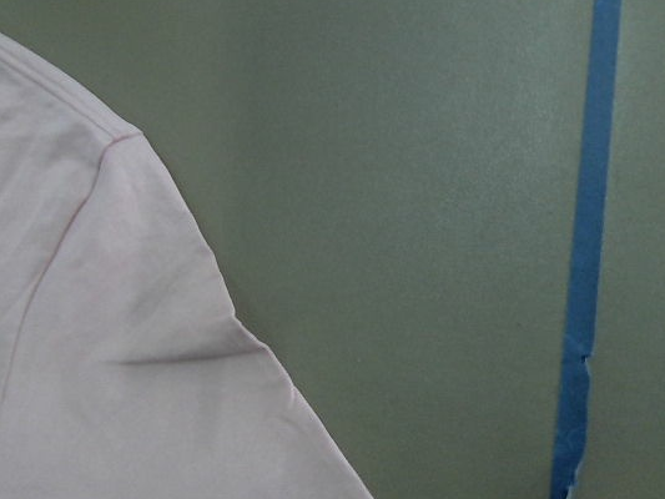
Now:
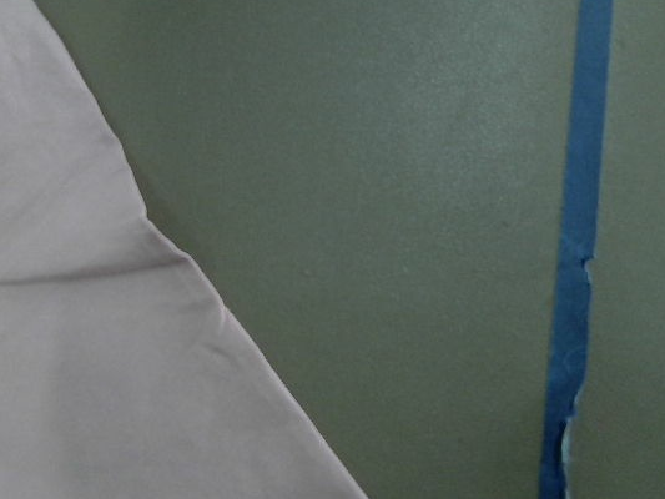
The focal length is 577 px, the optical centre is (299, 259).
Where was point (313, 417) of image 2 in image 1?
[363, 477]
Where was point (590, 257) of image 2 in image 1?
[589, 354]
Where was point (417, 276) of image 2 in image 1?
[447, 365]
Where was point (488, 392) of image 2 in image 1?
[504, 462]
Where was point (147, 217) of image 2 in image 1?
[235, 316]
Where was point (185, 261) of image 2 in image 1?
[263, 350]
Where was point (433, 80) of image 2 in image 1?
[460, 205]
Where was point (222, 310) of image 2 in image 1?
[292, 389]
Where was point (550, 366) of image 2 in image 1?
[555, 443]
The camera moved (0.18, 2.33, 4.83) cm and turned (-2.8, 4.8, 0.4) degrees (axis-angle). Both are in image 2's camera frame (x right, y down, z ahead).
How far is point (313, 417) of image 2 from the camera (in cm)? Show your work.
In image 1: (363, 477)
Lens distortion: small
Corrected for the turn = (363, 477) rotated by (2.8, -4.8, -0.4) degrees = (315, 444)
Parallax in y = 444 − 417 = 27 px
Pixels from centre = 444 − 259 = 185 px
Depth = (focal length × move down − pixels from centre × move ahead) / parallax = (577 × 2.33 − 185 × 4.83) / 27 = (1344.41 − 893.55) / 27 = 450.86 / 27 = 16.7 cm
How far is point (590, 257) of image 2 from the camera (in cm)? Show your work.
In image 1: (589, 354)
Lens distortion: small
Corrected for the turn = (589, 354) rotated by (2.8, -4.8, -0.4) degrees = (530, 320)
Parallax in y = 320 − 257 = 63 px
Pixels from centre = 320 − 259 = 61 px
Depth = (focal length × move down − pixels from centre × move ahead) / parallax = (577 × 2.33 − 61 × 4.83) / 63 = (1344.41 − 294.63) / 63 = 1049.78 / 63 = 16.7 cm
